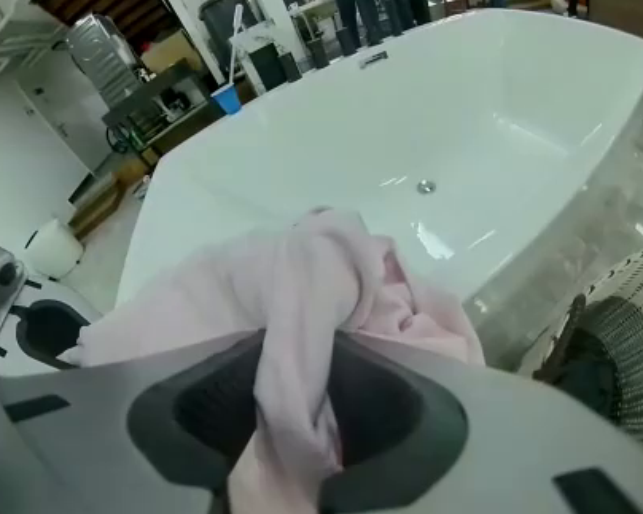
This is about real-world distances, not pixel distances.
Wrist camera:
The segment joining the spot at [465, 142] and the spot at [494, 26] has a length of 50.6 cm.
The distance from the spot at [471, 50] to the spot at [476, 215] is 64.4 cm.
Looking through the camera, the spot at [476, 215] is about 66.4 cm away.
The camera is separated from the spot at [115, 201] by 211.2 cm.
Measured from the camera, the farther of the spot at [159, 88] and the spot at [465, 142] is the spot at [159, 88].
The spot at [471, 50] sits 62.2 cm from the camera.
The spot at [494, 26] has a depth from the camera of 56.6 cm.
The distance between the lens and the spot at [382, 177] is 82.2 cm.
